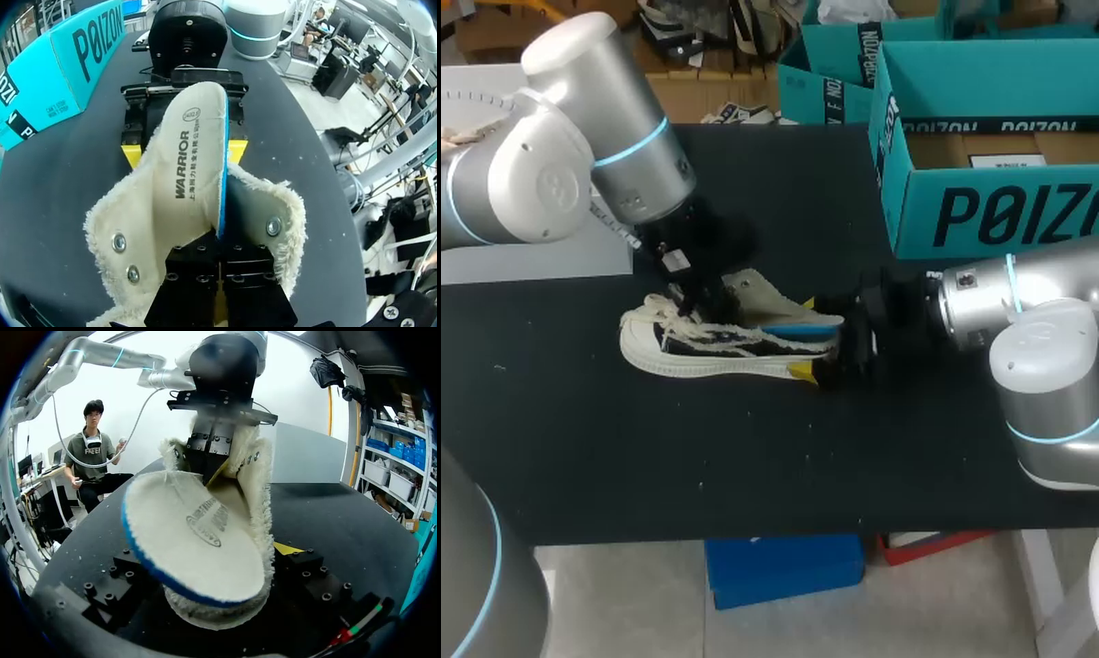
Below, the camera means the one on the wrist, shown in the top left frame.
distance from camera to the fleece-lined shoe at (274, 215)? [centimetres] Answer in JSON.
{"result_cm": 8.2}
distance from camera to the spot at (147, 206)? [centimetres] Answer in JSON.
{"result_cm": 9.9}
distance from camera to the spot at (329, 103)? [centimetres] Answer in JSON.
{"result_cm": 171.0}
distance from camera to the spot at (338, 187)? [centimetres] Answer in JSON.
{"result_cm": 20.5}
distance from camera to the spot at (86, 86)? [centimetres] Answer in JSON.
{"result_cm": 19.9}
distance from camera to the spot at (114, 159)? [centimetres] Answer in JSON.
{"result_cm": 17.6}
